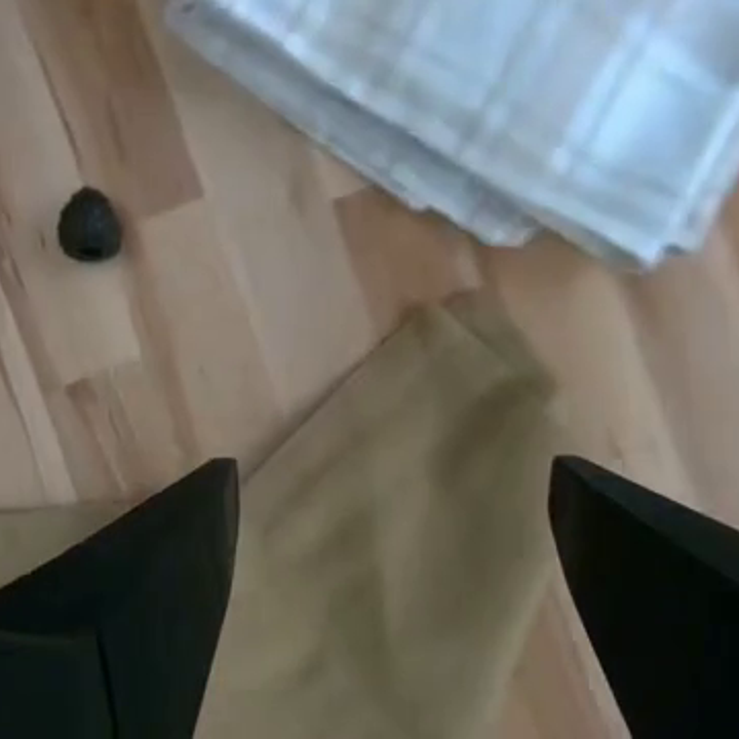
> After a top-bottom mirror of this image, would the part of the white cloth seen at (557, 113) sit in the left or right half?
right
> If I add a logo on one half, which half makes it overlap the dark berry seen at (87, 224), left or right?
left
> To hold on to the dark berry with a single half-width crop, which side should I cut away, right or left?
right
> If the camera rolled a full turn around its lens axis, which side of the image would the white cloth seen at (557, 113) be on, left or right?
right
